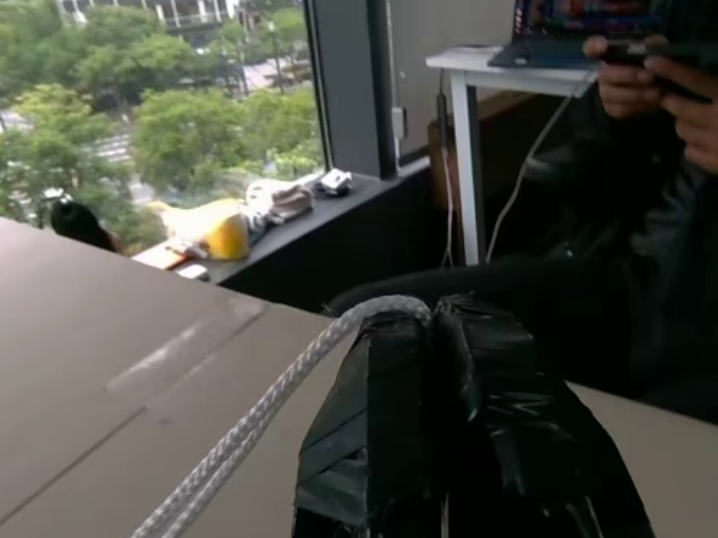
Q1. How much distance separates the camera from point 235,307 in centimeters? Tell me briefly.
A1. 45.6cm.

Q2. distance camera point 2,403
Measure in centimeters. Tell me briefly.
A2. That's 38.9cm.

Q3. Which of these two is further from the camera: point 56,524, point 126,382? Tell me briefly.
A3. Point 126,382 sits farther back.

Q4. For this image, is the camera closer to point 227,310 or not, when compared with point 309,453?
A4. no

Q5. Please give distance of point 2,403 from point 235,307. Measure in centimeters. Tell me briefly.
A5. approx 17.2cm

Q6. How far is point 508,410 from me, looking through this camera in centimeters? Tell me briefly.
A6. About 6.3cm from the camera.

